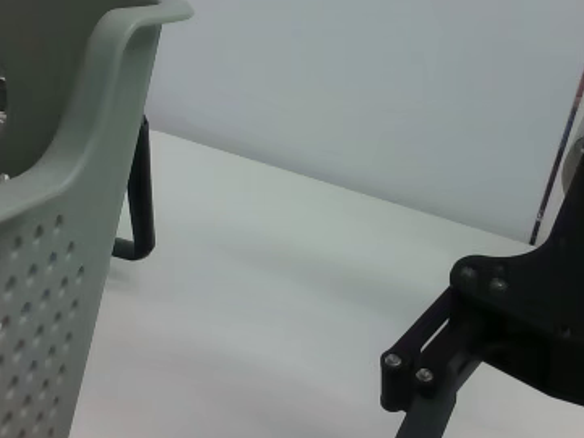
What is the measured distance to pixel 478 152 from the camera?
83.4 cm

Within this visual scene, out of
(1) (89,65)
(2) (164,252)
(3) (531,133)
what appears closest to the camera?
(1) (89,65)

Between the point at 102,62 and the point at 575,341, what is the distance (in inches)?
6.68

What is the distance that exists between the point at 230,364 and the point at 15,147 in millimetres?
205

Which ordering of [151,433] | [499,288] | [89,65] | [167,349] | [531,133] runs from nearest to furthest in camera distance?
[89,65], [499,288], [151,433], [167,349], [531,133]

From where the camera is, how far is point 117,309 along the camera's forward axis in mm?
528

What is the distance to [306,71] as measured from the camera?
864mm

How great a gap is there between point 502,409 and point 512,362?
20.7 centimetres

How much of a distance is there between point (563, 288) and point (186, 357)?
229 millimetres

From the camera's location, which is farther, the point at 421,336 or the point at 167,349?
the point at 167,349

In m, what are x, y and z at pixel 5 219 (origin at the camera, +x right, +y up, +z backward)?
(-0.058, 0.000, -0.198)

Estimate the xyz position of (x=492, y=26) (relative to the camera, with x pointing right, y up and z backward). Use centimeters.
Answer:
(16.5, 15.8, -80.7)

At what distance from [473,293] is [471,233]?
0.499 meters

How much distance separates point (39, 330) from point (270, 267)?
38.7cm

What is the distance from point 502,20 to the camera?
2.636 feet

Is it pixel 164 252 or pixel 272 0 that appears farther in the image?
pixel 272 0

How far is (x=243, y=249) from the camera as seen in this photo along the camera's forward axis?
0.657 m

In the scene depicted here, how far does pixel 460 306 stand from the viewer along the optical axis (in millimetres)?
336

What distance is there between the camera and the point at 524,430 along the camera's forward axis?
504 mm

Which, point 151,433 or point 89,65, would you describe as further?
point 151,433

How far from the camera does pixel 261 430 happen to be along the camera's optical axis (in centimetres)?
44.6

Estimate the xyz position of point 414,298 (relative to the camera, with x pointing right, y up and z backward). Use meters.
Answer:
(0.080, -0.051, -0.644)

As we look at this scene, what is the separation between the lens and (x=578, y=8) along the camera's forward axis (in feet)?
2.568
